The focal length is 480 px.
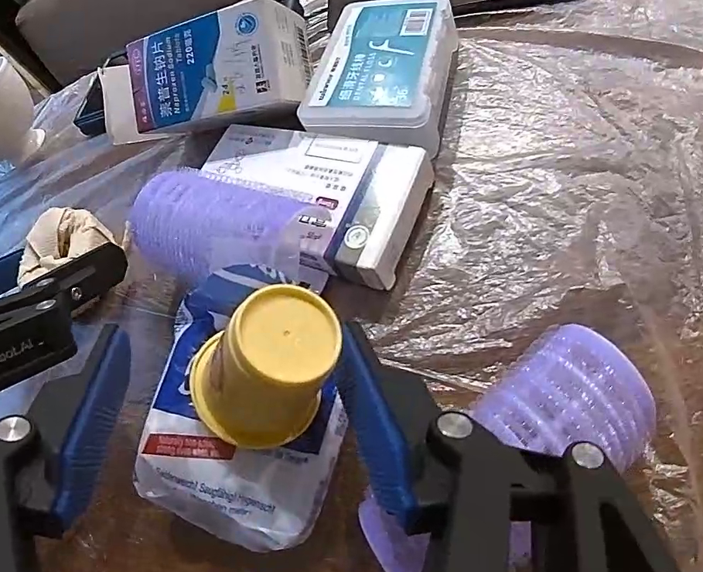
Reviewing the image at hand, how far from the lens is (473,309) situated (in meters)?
0.147

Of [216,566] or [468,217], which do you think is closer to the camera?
[216,566]

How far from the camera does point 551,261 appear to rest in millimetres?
145

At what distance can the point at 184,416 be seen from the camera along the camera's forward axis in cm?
12.8

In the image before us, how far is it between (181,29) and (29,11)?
131.7cm

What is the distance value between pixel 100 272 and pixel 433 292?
0.428ft

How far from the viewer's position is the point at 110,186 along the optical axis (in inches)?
9.23

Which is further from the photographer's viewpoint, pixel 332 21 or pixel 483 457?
pixel 332 21

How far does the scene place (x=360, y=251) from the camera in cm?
15.1

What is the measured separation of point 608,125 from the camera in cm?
15.7

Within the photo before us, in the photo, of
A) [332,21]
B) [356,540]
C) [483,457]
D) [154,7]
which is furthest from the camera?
[154,7]

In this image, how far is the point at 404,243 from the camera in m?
0.162

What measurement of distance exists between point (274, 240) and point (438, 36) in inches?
4.49

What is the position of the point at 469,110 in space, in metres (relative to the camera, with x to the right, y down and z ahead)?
(0.051, -0.069, 0.181)

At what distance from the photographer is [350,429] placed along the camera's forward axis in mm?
142

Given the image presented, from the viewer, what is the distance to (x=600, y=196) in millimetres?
148

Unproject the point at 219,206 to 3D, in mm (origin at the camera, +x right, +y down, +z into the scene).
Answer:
(-42, -25, 146)

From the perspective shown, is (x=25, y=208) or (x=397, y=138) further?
(x=25, y=208)

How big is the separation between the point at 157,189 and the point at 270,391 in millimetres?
100

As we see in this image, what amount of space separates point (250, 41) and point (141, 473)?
6.45 inches

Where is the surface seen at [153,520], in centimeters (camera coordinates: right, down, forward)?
(-6.4, 8.6, 14.4)

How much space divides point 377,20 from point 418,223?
0.097 m

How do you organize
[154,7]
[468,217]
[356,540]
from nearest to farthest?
[356,540]
[468,217]
[154,7]
